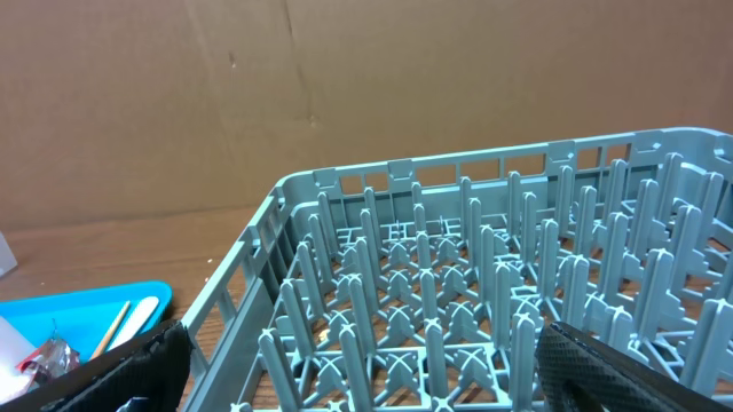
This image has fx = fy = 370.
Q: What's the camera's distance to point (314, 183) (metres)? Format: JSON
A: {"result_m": 0.473}
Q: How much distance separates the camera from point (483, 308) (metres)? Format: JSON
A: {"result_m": 0.342}
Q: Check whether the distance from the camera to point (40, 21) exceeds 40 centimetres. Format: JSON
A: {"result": true}
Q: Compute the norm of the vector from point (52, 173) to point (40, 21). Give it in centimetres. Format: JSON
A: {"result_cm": 25.8}
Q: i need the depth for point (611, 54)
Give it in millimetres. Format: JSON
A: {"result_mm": 510}
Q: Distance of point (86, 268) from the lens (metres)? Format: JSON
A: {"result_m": 0.549}
